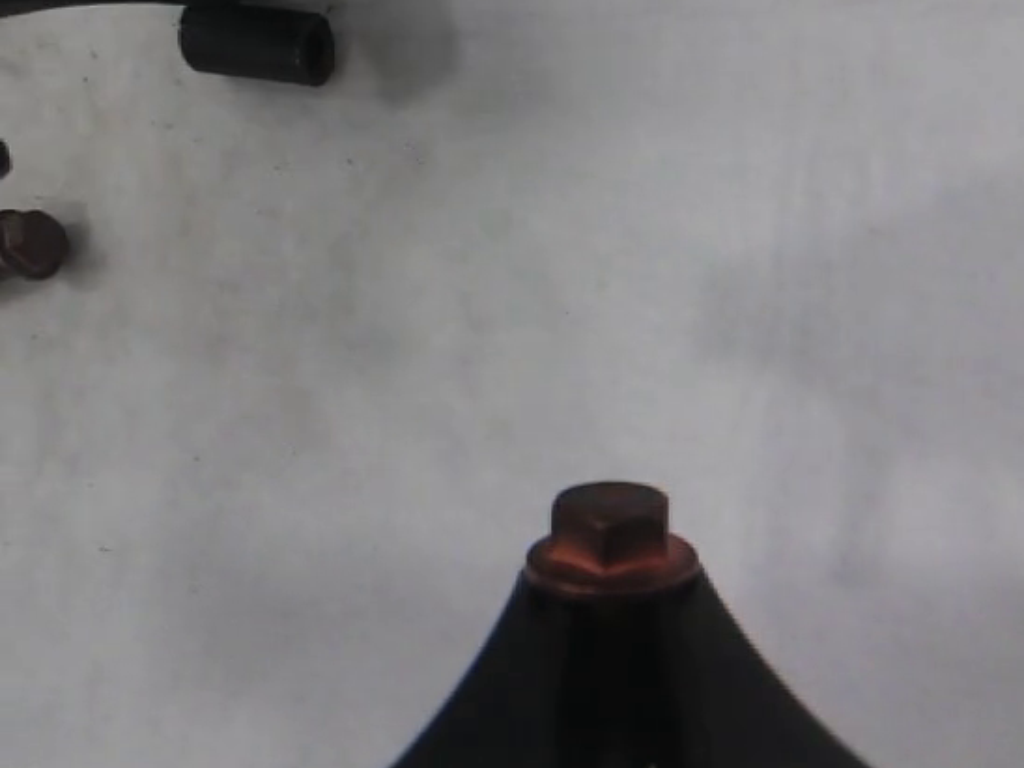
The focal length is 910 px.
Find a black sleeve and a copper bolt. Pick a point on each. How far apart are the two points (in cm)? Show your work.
Black sleeve: at (258, 40), depth ~ 22.3 cm
Copper bolt: at (610, 535), depth ~ 9.7 cm
Difference in the image plane ~ 12.7 cm
Depth difference = 22.3 - 9.7 = 12.6 cm
Total distance = sqrt(difference in the image plane**2 + depth difference**2) = sqrt(12.7**2 + 12.6**2) = 17.9 cm
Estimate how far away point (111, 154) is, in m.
0.238
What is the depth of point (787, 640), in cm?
21.0
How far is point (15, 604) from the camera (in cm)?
25.1
